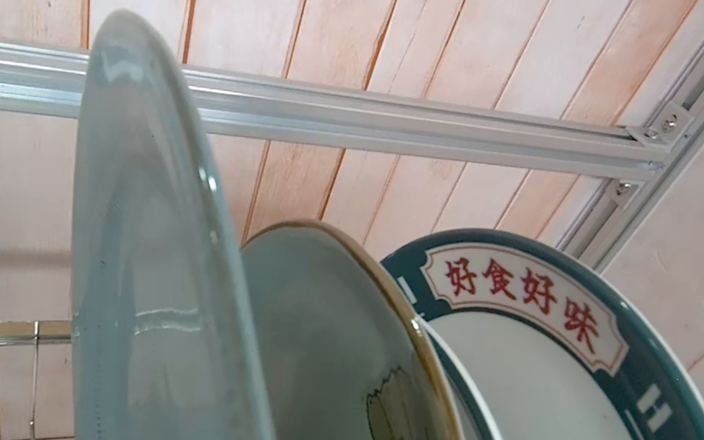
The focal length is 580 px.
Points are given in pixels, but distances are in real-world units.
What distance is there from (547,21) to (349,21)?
6.18 inches

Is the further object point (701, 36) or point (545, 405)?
point (701, 36)

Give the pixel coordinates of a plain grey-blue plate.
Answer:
[162, 409]

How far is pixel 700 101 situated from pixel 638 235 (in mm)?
123

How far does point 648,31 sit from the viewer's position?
517 millimetres

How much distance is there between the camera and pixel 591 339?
0.181m

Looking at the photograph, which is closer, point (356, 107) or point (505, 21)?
point (356, 107)

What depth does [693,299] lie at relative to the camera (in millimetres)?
555

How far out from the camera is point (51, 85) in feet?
1.106

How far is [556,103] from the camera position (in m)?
0.532

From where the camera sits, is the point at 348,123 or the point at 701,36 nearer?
the point at 348,123

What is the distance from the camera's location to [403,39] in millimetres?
452

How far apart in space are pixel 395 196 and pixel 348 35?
14.9cm

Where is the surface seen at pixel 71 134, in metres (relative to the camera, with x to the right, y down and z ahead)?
(-0.204, -0.057, 0.398)

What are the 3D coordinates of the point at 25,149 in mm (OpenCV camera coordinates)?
(-237, -47, 392)

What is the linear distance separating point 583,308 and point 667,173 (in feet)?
1.442

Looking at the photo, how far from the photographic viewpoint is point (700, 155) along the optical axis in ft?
1.836

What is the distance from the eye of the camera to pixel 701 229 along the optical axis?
0.553m
